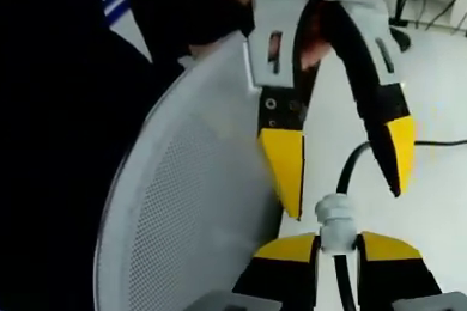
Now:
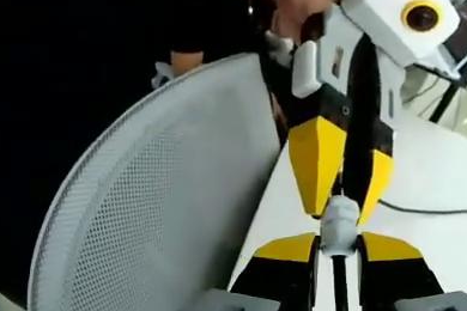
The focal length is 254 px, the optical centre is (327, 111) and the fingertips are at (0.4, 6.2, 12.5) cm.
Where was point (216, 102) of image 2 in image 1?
[216, 93]
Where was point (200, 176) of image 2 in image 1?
[225, 164]
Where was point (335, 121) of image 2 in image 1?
[284, 125]
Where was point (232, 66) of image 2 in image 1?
[219, 54]
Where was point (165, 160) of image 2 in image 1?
[185, 162]
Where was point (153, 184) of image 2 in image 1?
[181, 186]
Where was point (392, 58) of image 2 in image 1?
[363, 3]
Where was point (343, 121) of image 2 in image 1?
[292, 120]
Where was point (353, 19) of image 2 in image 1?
out of view
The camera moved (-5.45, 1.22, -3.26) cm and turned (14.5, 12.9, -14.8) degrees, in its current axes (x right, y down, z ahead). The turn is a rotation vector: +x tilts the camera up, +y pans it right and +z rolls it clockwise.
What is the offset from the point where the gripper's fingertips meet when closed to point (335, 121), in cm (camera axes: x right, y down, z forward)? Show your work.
Match in image 1: (284, 125)
Lens distortion: small
With the camera's turn undone = (284, 125) rotated by (-14.5, -12.9, 14.8) degrees = (207, 174)
Shift in x = 207 − 335 = -128 px
Pixels from centre = 207 − 327 = -120 px
Depth = (focal length × move right − pixels from centre × move ahead) / shift = (254 × (-5.45) − (-120) × (-3.26)) / (-128) = (-1384.3 − 391.2) / (-128) = -1775.5 / (-128) = 13.9 cm
Right of the camera = (x − centre x) × depth / focal length = (335 − 327) × 13.9 / 254 = 0.4 cm
Down from the camera = (y − centre y) × depth / focal length = (121 − 111) × 13.9 / 254 = 0.5 cm
From the fingertips = (right, down, depth) − fingertips = (0.4, 0.5, 13.9) − (0.4, 6.2, 12.5) = (0.0, -5.7, 1.4) cm
Is that point where the fingertips would close? no
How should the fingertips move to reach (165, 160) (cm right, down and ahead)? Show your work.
Match in image 1: (185, 162)
Lens distortion: large, but it mostly cancels out here
With the camera's turn undone = (185, 162) rotated by (-14.5, -12.9, 14.8) degrees = (61, 192)
Shift in x = 61 − 165 = -104 px
Pixels from centre = 61 − 327 = -266 px
Depth = (focal length × move right − pixels from centre × move ahead) / shift = (254 × (-5.45) − (-266) × (-3.26)) / (-104) = (-1384.3 − 867.16) / (-104) = -2251.46 / (-104) = 21.6 cm
Right of the camera ≈ -16.4 cm
Down from the camera ≈ 5.1 cm
From the fingertips = (right, down, depth) − fingertips = (-16.4, 5.1, 21.6) − (0.4, 6.2, 12.5) = (-16.8, -1.1, 9.1) cm
Is that point where the fingertips would close? no
